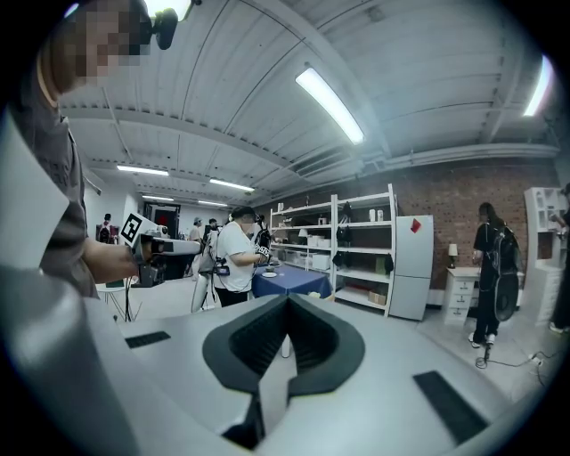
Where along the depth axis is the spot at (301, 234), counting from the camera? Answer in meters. Roughly 2.999 m
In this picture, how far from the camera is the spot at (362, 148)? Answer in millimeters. Roughly 2139 mm
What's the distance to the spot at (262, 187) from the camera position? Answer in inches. Roughly 177.9 in
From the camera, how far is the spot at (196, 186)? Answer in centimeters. Roughly 420.7 cm
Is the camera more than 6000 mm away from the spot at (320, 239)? No
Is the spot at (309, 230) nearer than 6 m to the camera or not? Yes
